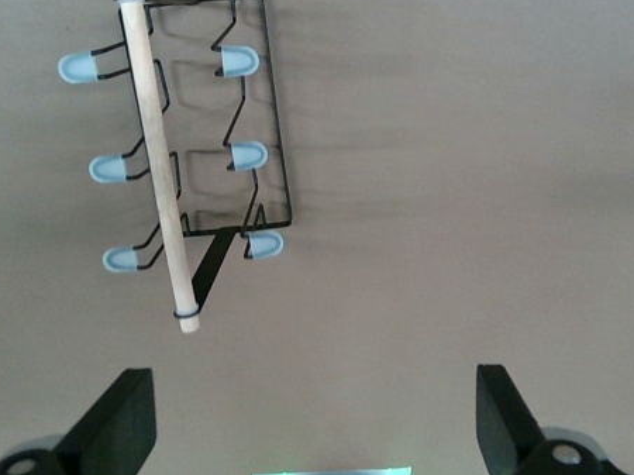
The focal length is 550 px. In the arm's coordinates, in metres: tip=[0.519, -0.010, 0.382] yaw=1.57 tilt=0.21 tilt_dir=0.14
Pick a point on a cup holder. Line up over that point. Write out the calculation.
Cup holder: pixel (248, 157)
Where the gripper would land: (329, 116)
Gap right in the picture ≈ -0.057 m
Gap up in the picture ≈ 0.001 m
Picture right, in the arm's axes = (cos(yaw), sin(yaw)) = (cos(1.57), sin(1.57)) = (0.001, 1.000)
Picture up, in the arm's axes = (-sin(yaw), cos(yaw)) = (-1.000, 0.001)
Move = gap right * picture right + gap up * picture up = -0.057 * (0.001, 1.000) + 0.001 * (-1.000, 0.001) = (-0.001, -0.057) m
Target = tip + move = (0.519, -0.010) + (-0.001, -0.057) = (0.518, -0.067) m
Distance to move = sqrt((-0.001)^2 + (-0.057)^2) = 0.057 m
Lined up before the move (within 0.02 m)? 0.057 >= 0.02, so no
